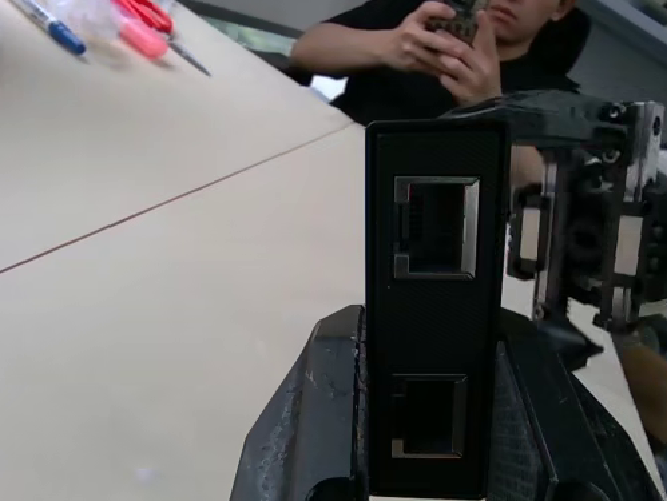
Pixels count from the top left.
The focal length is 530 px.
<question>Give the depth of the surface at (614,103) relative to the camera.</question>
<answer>around 15.9 cm</answer>
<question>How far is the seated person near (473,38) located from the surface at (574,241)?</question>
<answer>around 68.2 cm</answer>
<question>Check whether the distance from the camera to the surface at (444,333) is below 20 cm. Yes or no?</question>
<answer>yes</answer>
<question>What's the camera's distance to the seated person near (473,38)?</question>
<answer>around 76.9 cm</answer>
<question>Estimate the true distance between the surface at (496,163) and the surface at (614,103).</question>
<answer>around 10.6 cm</answer>
